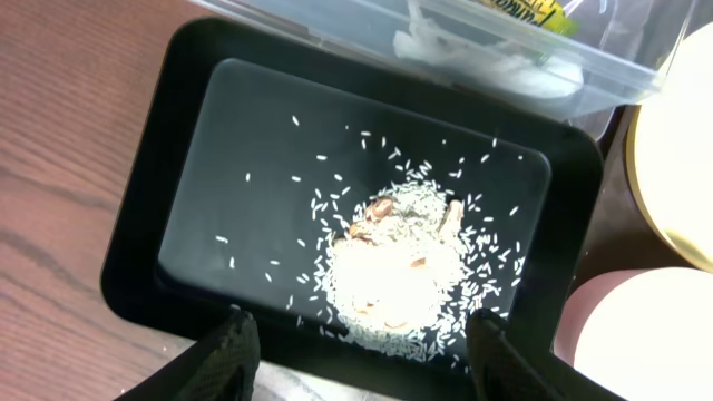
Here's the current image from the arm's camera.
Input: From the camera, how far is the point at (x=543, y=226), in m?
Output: 0.251
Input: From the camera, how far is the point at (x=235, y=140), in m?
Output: 0.249
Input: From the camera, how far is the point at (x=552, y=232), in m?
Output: 0.243
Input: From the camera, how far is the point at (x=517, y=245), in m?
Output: 0.255
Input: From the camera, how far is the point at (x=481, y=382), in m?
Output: 0.088
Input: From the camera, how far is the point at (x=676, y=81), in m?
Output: 0.250
